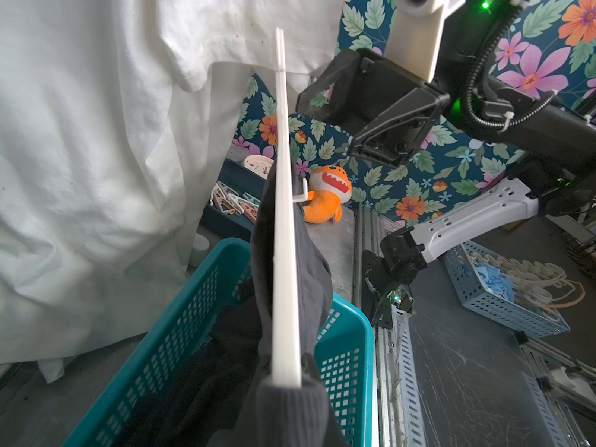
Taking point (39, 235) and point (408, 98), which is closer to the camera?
point (408, 98)

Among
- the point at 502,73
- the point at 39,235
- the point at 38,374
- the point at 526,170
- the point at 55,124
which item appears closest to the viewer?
the point at 55,124

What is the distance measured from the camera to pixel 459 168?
2.420ft

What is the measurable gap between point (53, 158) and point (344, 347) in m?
0.411

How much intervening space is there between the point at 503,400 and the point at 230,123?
29.69 inches

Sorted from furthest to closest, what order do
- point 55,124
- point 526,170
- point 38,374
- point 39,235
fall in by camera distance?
point 526,170, point 38,374, point 39,235, point 55,124

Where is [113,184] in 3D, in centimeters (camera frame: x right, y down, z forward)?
(-19.3, -3.8, 25.4)

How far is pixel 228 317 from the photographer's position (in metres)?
0.355

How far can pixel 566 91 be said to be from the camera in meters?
0.598

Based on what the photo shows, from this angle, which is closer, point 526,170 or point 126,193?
point 126,193

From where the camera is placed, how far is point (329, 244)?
2.098 feet

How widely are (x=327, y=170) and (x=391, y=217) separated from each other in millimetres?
326

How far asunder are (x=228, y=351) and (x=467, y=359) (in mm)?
565

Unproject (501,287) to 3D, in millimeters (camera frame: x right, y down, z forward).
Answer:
(557, 164, 696)

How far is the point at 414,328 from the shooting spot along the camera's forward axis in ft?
1.883

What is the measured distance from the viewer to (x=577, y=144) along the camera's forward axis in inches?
13.23

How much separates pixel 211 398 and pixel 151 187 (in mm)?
238

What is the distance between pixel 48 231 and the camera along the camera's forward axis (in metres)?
0.244

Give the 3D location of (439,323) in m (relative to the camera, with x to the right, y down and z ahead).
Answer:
(0.348, 0.231, 0.624)

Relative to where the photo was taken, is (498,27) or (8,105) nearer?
(8,105)

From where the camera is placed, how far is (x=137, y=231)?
293 mm

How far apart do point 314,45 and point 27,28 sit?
217mm

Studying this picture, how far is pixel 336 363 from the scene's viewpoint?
0.380 metres
